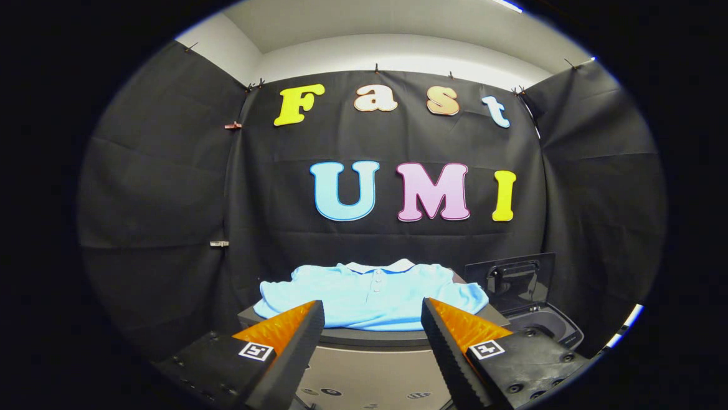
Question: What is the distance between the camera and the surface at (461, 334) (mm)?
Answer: About 77 mm.

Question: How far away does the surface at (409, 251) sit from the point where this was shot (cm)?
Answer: Looks like 93.5 cm.

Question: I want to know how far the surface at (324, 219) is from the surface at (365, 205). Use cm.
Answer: Looks like 21.1 cm.

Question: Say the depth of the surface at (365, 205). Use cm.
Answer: 93.2 cm from the camera.

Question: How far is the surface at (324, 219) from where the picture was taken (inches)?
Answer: Maybe 36.6 in.

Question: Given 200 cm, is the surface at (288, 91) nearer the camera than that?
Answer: yep

